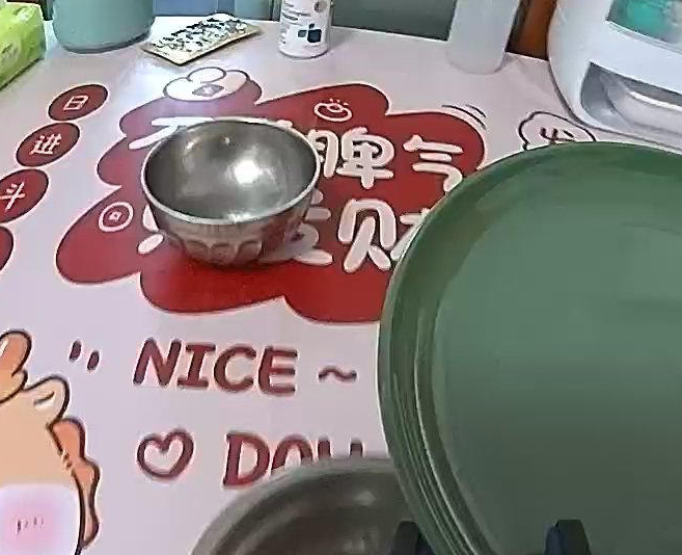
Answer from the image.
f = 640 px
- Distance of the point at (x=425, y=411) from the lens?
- 12.7 cm
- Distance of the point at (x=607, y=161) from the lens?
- 17.5 cm
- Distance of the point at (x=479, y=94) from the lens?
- 60.7 cm
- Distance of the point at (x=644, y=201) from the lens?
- 17.3 cm
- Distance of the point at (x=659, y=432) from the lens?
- 13.9 cm
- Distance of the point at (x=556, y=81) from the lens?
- 62.0 cm
